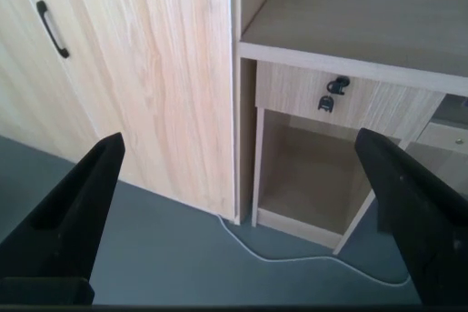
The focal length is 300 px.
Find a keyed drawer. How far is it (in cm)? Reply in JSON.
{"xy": [391, 108], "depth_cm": 47.3}
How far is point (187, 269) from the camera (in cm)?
89.4
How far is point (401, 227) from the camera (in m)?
0.099
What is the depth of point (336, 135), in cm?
99.8
